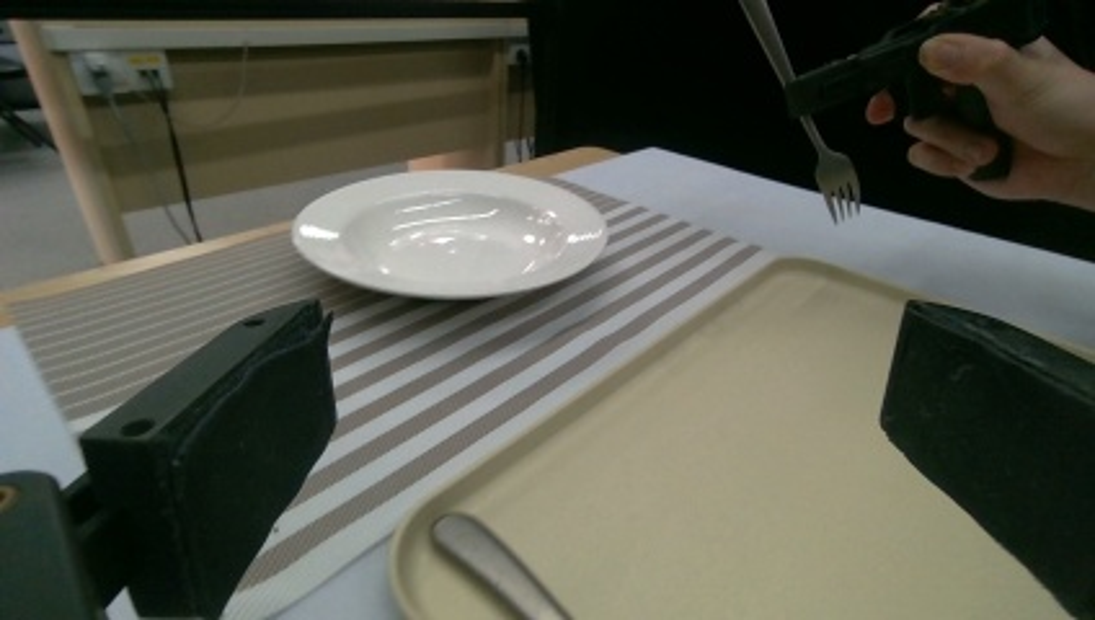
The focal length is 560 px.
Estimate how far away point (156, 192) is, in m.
1.330
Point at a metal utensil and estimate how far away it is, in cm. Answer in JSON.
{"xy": [466, 536], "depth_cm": 20.6}
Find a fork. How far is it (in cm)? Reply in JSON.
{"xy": [835, 174], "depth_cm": 36.9}
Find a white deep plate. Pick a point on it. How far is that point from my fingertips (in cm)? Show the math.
Where the fingertips would meet: pixel (597, 320), depth ≈ 11.2 cm
White deep plate: pixel (440, 233), depth ≈ 43.6 cm
Forward = object depth − fingertip depth = 43.6 − 11.2 = 32.4 cm
Right of the fingertips ≈ -9.3 cm
Down from the fingertips ≈ -6.1 cm
Straight-line distance = √(forward² + right² + down²) = √(32.4² + (-9.3)² + (-6.1)²) = 34.3 cm
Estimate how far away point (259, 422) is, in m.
0.070
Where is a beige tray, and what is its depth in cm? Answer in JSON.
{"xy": [714, 497], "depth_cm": 23.7}
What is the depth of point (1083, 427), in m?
0.063
